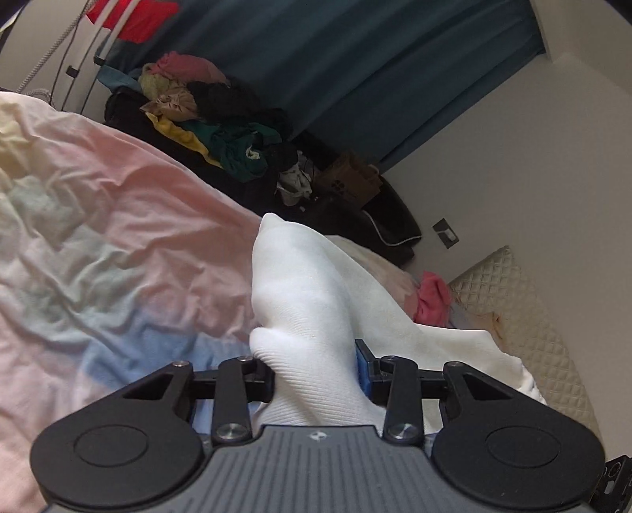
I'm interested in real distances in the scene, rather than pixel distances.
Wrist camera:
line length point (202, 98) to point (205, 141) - 20 centimetres
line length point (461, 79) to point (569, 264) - 128 centimetres
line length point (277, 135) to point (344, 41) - 68 centimetres
